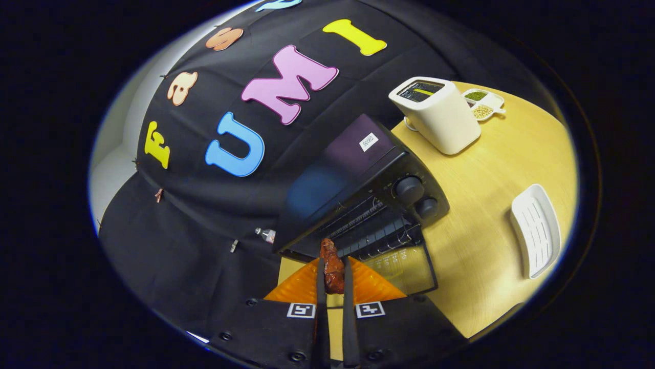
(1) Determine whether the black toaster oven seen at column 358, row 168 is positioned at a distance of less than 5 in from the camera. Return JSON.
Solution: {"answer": false}
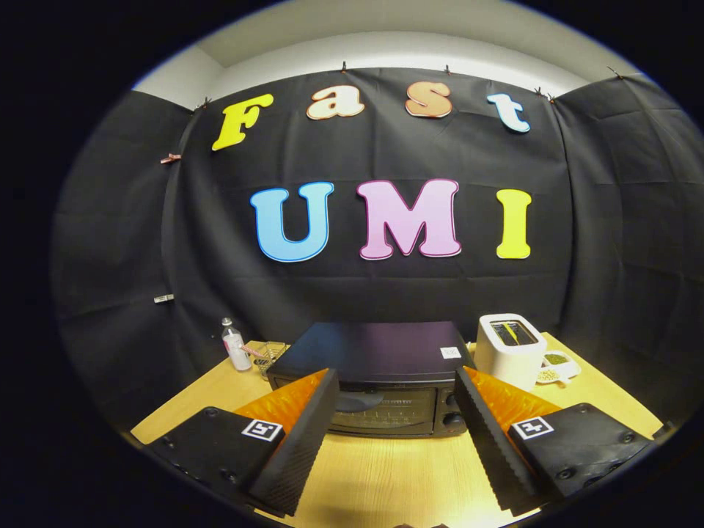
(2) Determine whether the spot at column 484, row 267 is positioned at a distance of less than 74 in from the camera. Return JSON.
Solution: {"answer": true}
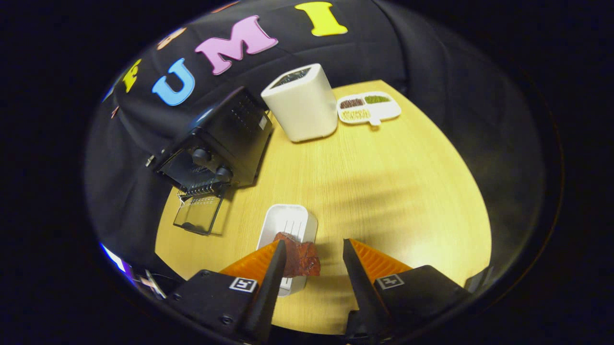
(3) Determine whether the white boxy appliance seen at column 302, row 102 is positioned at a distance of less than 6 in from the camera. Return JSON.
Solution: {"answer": false}
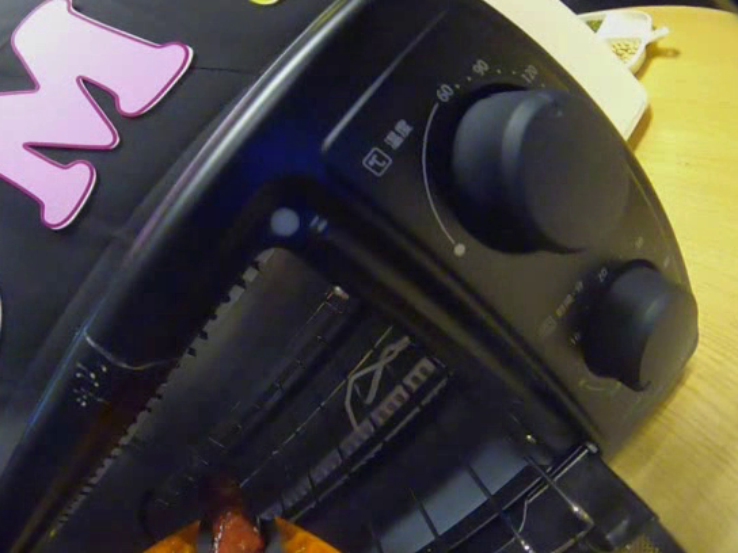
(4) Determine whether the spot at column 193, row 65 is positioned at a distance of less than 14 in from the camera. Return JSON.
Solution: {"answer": false}
